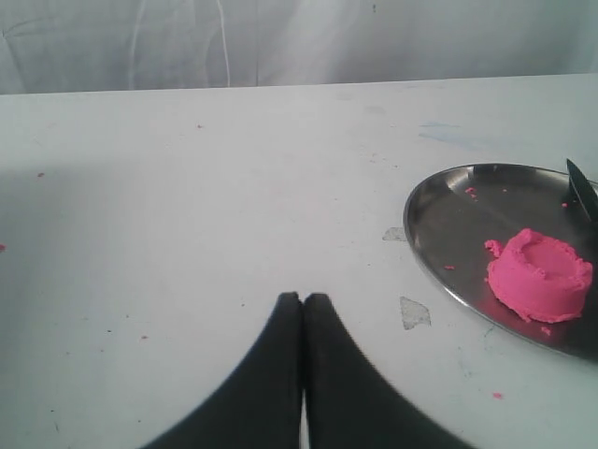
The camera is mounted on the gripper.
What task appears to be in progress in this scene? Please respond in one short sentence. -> The robot appears to be handling or shaping pink dough on a round tray.
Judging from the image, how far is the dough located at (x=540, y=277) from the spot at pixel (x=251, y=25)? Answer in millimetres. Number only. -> 541
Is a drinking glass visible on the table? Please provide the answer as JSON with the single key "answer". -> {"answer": "no"}
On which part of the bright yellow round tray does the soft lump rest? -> The tray is dark grey, not yellow.
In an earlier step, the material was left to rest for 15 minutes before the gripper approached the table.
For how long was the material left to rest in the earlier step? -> 15 minutes
